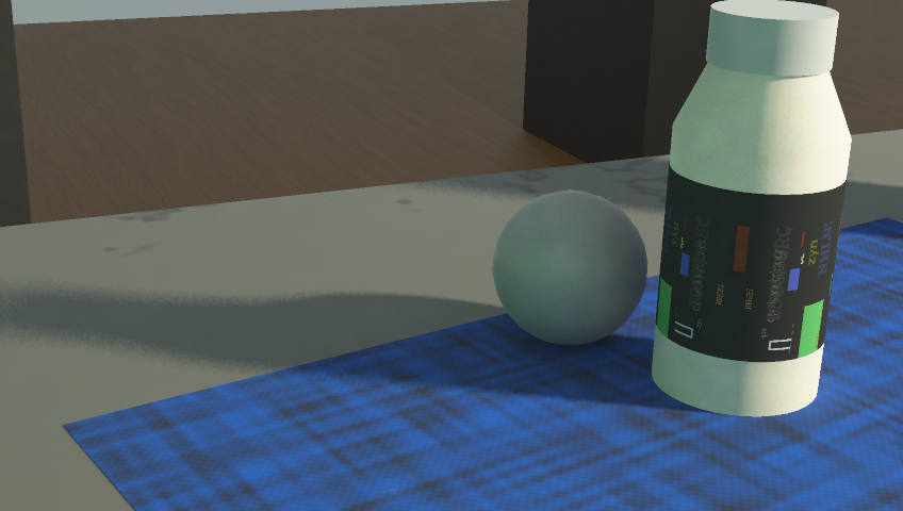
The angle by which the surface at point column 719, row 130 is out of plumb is 24 degrees.
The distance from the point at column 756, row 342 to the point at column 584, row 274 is 1.9 inches.
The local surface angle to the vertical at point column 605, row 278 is 13 degrees.
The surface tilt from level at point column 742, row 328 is 90 degrees.
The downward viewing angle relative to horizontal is 20 degrees.
